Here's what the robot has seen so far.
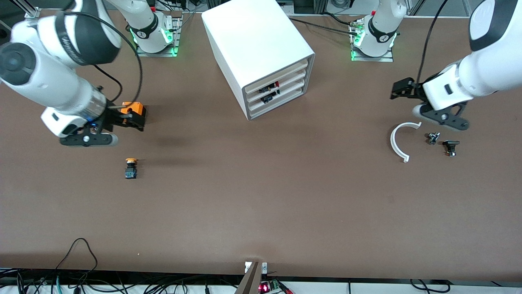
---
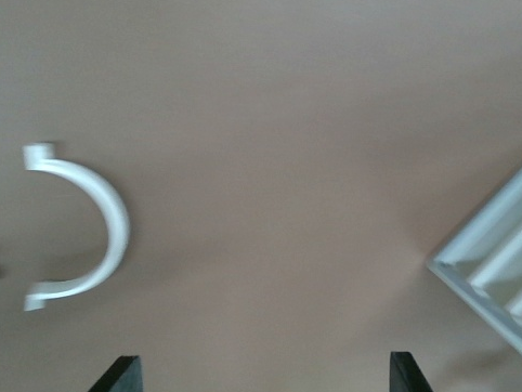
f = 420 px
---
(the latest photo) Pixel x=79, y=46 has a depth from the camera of 17.5 in.
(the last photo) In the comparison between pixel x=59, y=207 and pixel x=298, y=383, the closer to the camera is pixel x=59, y=207.
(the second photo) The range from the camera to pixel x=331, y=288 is 22.5 in.
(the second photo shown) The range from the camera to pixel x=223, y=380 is 23.3 in.
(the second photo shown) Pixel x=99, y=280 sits 19.9 in from the camera.
